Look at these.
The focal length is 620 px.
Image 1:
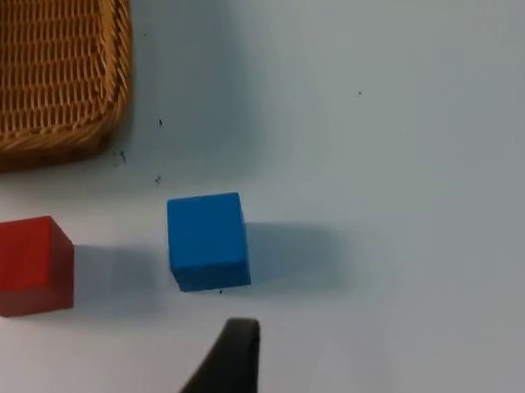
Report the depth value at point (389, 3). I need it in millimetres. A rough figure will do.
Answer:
around 566 mm
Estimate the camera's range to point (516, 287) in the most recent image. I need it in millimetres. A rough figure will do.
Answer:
around 434 mm
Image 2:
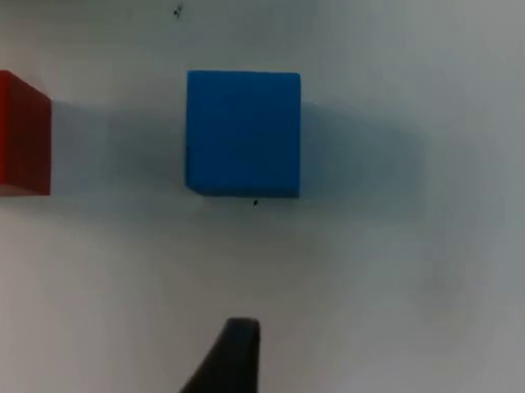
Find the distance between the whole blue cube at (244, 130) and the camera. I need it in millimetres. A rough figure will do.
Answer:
around 268 mm
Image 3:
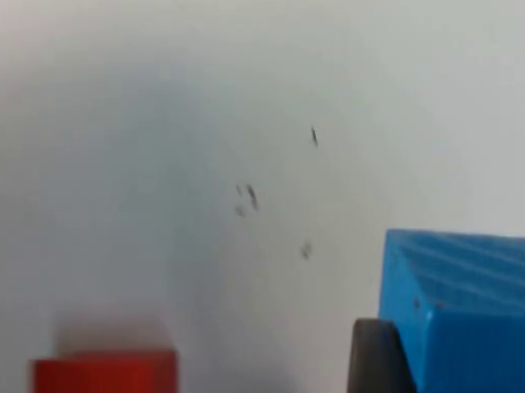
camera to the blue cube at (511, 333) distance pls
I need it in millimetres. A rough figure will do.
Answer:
around 91 mm
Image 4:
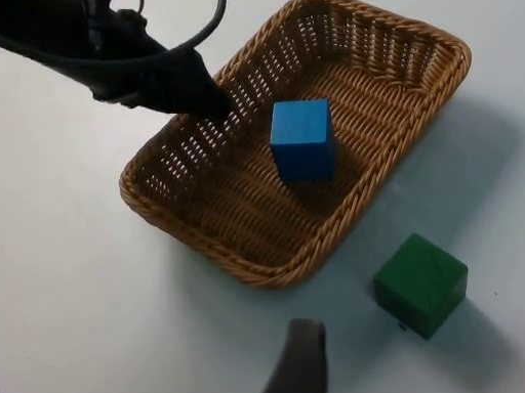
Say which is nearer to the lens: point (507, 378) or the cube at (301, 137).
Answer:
point (507, 378)
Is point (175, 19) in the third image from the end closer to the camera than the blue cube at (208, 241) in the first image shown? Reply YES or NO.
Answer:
YES
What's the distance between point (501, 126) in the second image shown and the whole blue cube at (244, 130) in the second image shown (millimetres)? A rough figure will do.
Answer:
around 136 mm
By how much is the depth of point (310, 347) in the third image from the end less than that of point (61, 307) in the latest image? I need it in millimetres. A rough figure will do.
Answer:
252 mm
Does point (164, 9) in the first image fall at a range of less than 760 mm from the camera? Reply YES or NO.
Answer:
YES
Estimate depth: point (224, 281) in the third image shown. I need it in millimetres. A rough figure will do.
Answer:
around 305 mm
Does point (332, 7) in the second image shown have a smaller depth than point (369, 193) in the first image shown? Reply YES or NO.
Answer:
YES
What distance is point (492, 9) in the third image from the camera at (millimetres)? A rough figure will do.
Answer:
around 307 mm
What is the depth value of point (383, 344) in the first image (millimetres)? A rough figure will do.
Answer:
around 421 mm
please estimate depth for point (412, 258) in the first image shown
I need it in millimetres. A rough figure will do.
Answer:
around 449 mm
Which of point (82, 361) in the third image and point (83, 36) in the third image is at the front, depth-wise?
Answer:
point (82, 361) in the third image
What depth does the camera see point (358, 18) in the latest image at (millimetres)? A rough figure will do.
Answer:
around 611 mm
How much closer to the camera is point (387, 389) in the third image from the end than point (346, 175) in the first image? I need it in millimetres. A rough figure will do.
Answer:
181 mm
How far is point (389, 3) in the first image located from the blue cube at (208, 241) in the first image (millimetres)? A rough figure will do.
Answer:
around 299 mm
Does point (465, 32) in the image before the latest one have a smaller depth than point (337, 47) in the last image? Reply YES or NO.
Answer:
YES
